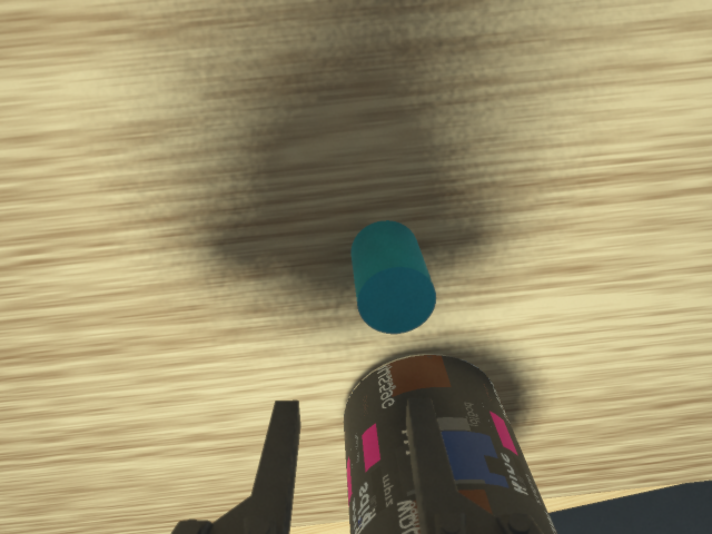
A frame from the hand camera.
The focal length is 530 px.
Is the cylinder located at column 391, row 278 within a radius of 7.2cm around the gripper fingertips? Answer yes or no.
Yes
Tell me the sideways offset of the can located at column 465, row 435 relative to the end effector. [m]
From here, 0.041m to the right.
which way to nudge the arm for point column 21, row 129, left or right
Pretty sure it's left.
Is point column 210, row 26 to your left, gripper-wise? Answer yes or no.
Yes
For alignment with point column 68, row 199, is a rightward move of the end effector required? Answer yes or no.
No
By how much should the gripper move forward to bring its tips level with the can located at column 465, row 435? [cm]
Close to 2.4cm.
